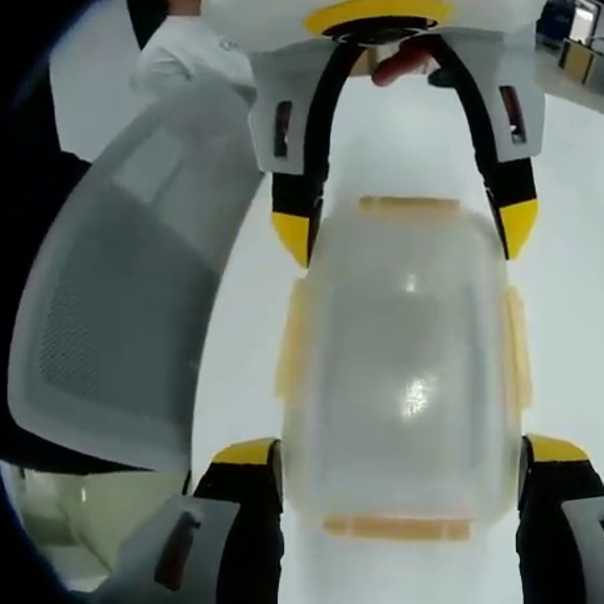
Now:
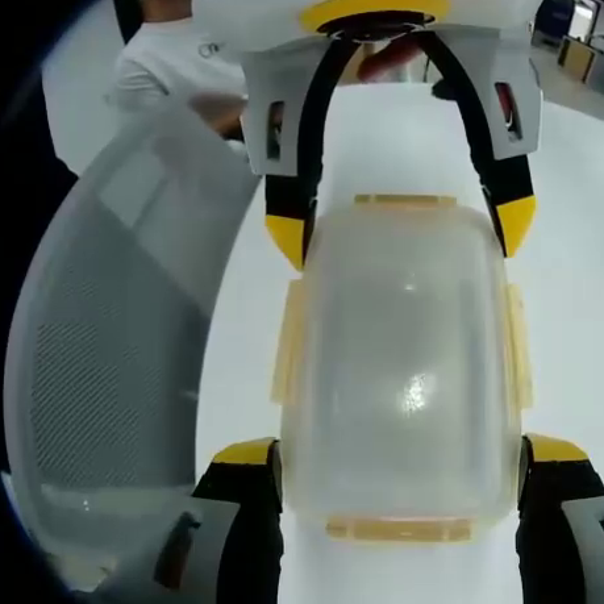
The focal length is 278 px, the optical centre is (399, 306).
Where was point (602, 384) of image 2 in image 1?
[576, 286]
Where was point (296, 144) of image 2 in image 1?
on the gripper
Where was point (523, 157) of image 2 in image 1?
on the gripper
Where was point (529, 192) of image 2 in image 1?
on the gripper
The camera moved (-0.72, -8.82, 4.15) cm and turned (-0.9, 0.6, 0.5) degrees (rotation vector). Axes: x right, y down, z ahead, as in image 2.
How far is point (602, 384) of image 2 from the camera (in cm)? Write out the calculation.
Same point in image 1: (576, 286)
Lens distortion: too large to triangulate
Estimated depth: about 17.8 cm
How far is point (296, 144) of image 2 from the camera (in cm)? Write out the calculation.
Same point in image 1: it moves with the camera, so can't triangulate
Estimated depth: about 9.7 cm
